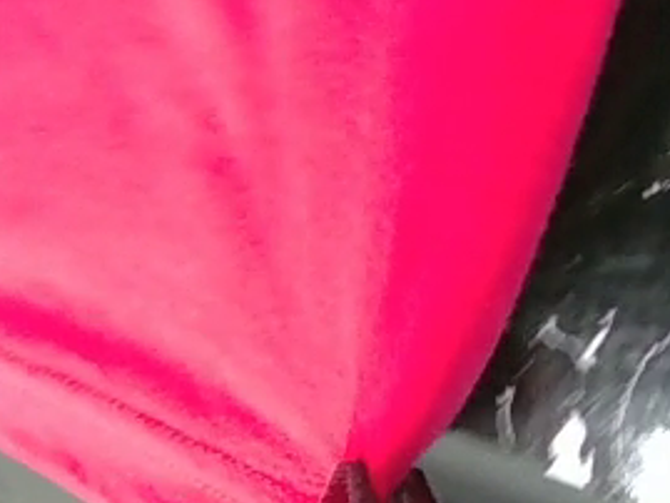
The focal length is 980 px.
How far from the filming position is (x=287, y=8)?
5.22 inches

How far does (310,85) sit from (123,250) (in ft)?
0.147

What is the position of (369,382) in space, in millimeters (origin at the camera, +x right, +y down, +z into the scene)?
(5, 19, 139)

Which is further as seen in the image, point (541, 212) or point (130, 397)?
point (130, 397)

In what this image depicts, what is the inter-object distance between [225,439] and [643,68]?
0.085 m

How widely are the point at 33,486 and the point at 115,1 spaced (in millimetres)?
132

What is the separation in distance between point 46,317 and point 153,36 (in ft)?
0.176

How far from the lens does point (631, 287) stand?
0.467 ft

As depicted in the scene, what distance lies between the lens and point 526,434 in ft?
0.535

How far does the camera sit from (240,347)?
153 millimetres

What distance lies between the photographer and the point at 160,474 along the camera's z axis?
165 mm

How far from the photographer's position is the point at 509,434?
6.49 inches

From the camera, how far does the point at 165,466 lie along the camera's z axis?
0.541 ft

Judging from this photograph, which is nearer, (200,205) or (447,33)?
(447,33)

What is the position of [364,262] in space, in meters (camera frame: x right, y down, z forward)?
(0.004, 0.002, 0.137)

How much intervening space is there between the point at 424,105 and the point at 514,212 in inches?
0.71

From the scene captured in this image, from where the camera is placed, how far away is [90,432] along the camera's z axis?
0.557 feet

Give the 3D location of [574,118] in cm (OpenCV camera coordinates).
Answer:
(3.1, -1.7, 12.6)

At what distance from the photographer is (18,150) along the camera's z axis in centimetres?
16.3

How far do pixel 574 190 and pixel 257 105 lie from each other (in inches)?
1.82
